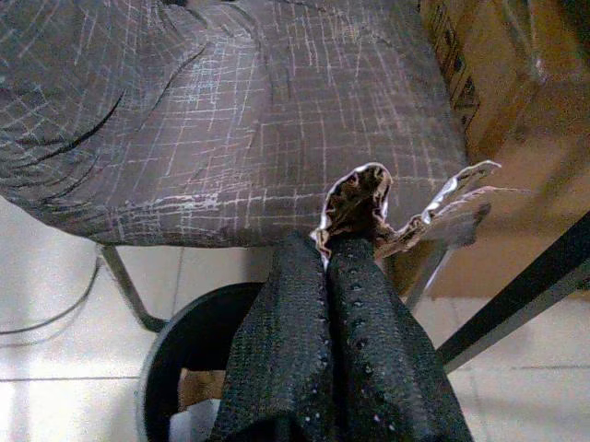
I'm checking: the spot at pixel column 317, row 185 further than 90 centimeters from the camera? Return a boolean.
False
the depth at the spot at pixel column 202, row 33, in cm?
Approx. 49.8 centimeters.
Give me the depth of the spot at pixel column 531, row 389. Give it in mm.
Approx. 639 millimeters.
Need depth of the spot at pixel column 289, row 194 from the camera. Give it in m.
Approx. 0.344 meters.
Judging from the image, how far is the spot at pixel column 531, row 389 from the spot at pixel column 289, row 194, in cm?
Approx. 60.2 centimeters.
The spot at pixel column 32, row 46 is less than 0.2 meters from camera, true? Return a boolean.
False
